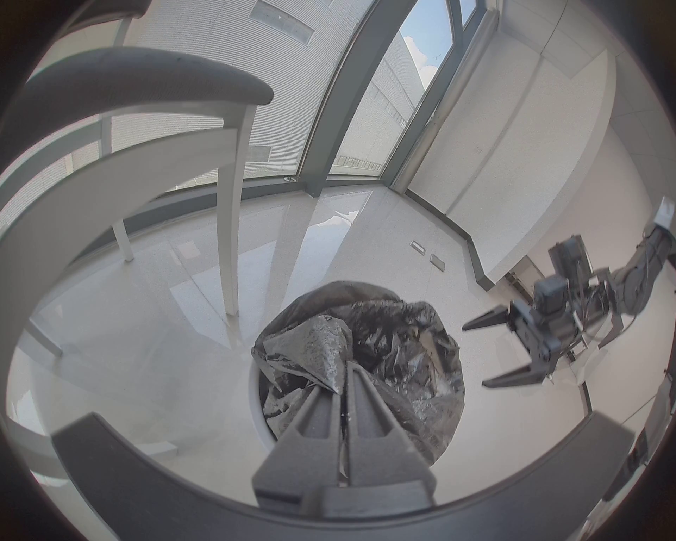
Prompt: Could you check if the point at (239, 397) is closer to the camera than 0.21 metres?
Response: no

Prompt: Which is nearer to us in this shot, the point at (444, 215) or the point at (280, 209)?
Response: I'd say the point at (280, 209).

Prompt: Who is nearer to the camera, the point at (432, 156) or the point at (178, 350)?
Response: That's the point at (178, 350).

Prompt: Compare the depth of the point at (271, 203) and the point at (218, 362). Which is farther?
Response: The point at (271, 203) is further away.

